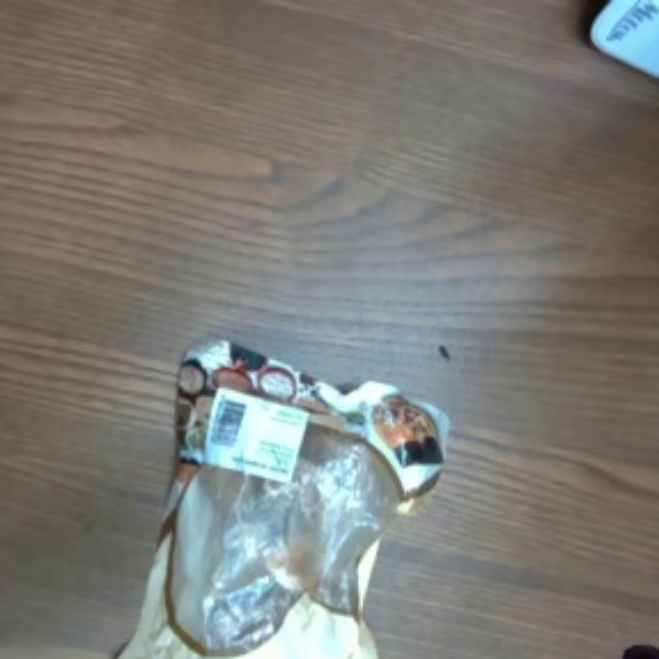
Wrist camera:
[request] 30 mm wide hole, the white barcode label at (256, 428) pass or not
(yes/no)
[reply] No
